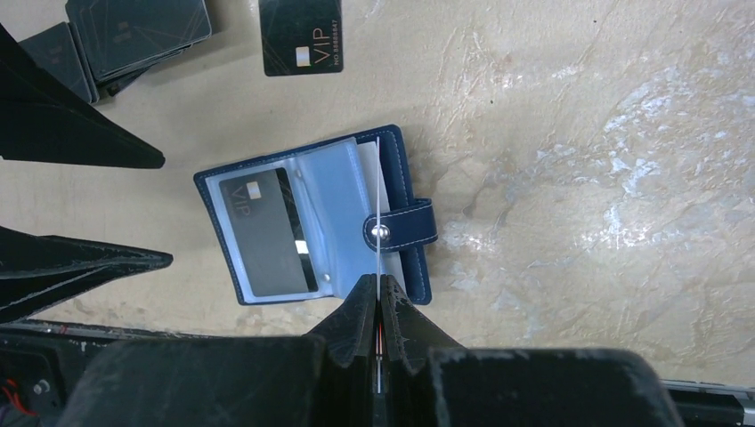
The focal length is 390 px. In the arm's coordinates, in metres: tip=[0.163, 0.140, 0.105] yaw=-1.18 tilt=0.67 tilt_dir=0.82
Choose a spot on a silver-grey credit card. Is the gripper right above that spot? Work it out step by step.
Silver-grey credit card: at (258, 196)
Spot straight below the gripper: (414, 248)
Error right in the image: about -0.111 m
Error up in the image: about 0.017 m
Image right, in the arm's axes = (cos(yaw), sin(yaw)) = (cos(-1.18), sin(-1.18)) = (0.381, -0.925)
Image up, in the arm's axes = (-sin(yaw), cos(yaw)) = (0.925, 0.381)
Move = error right * image right + error up * image up = -0.111 * (0.381, -0.925) + 0.017 * (0.925, 0.381) = (-0.027, 0.109) m
Goal = tip + move = (0.163, 0.140) + (-0.027, 0.109) = (0.136, 0.249) m
Distance to move = sqrt((-0.027)^2 + 0.109^2) = 0.112 m
Lined up (within 0.02 m)? 0.112 >= 0.02, so no
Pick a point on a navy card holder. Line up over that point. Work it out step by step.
Navy card holder: at (289, 199)
Spot straight below the gripper: (414, 248)
Error right in the image: about -0.088 m
Error up in the image: about 0.017 m
Image right, in the arm's axes = (cos(yaw), sin(yaw)) = (cos(-1.18), sin(-1.18)) = (0.381, -0.925)
Image up, in the arm's axes = (-sin(yaw), cos(yaw)) = (0.925, 0.381)
Move = error right * image right + error up * image up = -0.088 * (0.381, -0.925) + 0.017 * (0.925, 0.381) = (-0.018, 0.088) m
Goal = tip + move = (0.163, 0.140) + (-0.018, 0.088) = (0.145, 0.228) m
Distance to move = sqrt((-0.018)^2 + 0.088^2) = 0.090 m
Lined up before moving (within 0.02 m)? 0.090 >= 0.02, so no
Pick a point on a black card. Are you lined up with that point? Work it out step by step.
Black card: at (300, 22)
Spot straight below the gripper: (414, 248)
Error right in the image: about -0.080 m
Error up in the image: about 0.123 m
Image right, in the arm's axes = (cos(yaw), sin(yaw)) = (cos(-1.18), sin(-1.18)) = (0.381, -0.925)
Image up, in the arm's axes = (-sin(yaw), cos(yaw)) = (0.925, 0.381)
Move = error right * image right + error up * image up = -0.080 * (0.381, -0.925) + 0.123 * (0.925, 0.381) = (0.083, 0.121) m
Goal = tip + move = (0.163, 0.140) + (0.083, 0.121) = (0.246, 0.261) m
Distance to move = sqrt(0.083^2 + 0.121^2) = 0.147 m
Lined up (within 0.02 m)? 0.147 >= 0.02, so no
